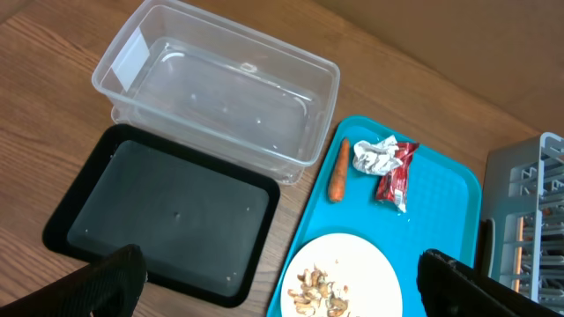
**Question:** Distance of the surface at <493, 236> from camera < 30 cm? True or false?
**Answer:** False

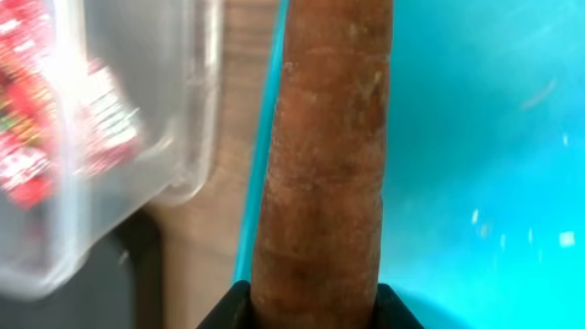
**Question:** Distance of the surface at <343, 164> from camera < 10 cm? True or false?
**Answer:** True

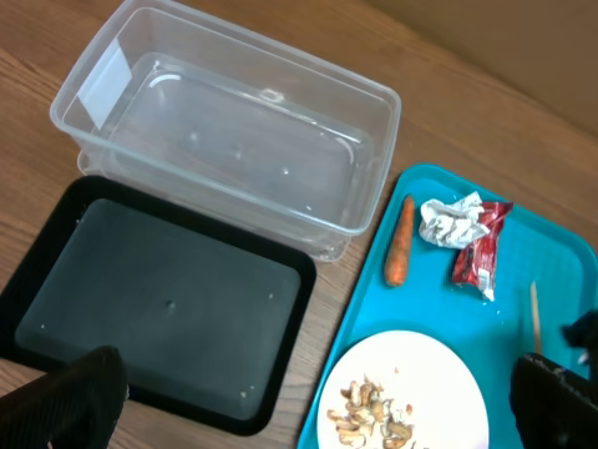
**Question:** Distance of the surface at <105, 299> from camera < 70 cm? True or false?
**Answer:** True

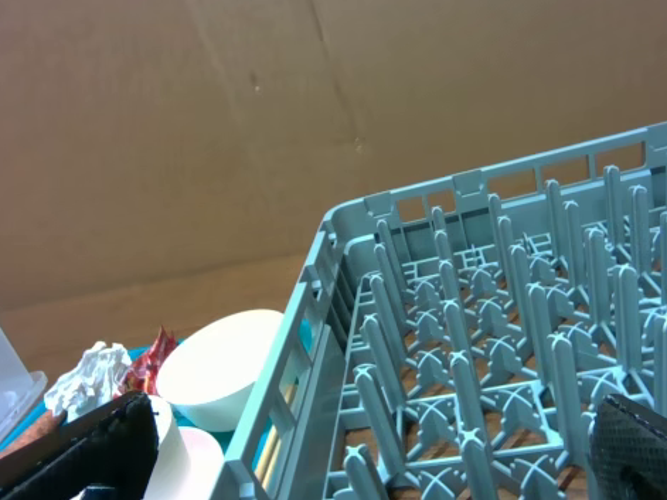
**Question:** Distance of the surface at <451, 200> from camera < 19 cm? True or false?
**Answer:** False

